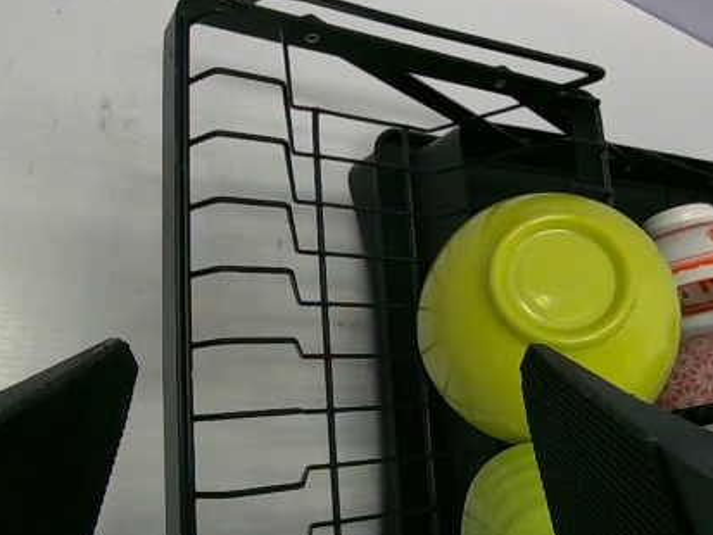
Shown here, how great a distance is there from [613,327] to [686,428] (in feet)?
0.51

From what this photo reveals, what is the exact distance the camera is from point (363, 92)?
462mm

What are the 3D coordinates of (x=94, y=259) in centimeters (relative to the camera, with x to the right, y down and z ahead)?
(-13.8, -0.4, 35.4)

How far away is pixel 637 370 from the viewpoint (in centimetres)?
25.1

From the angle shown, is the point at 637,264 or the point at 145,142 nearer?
the point at 637,264

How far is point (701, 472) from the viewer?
0.08 meters

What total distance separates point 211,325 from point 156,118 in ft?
0.40

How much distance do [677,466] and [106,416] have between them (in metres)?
0.10

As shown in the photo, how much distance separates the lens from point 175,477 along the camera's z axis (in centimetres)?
20.1

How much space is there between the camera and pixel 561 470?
12.2cm

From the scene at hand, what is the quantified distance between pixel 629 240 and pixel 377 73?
0.13m

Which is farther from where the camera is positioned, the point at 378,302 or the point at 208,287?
the point at 378,302

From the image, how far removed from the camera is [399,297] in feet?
1.31

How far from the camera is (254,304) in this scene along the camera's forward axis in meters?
0.39

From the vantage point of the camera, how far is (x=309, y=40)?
0.26 m

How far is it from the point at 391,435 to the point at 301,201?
0.501ft

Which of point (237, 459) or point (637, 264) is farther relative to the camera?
point (237, 459)

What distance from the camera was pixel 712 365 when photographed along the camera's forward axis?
1.296 feet

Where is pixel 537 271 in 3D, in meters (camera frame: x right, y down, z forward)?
(0.067, 0.002, 0.251)

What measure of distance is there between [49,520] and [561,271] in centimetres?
19.5

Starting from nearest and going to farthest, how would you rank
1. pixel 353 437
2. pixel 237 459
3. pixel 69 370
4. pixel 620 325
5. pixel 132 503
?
pixel 69 370, pixel 620 325, pixel 132 503, pixel 237 459, pixel 353 437

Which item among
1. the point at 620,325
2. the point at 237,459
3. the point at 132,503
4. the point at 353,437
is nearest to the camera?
the point at 620,325

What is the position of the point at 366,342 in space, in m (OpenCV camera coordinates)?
(0.006, 0.047, 0.425)
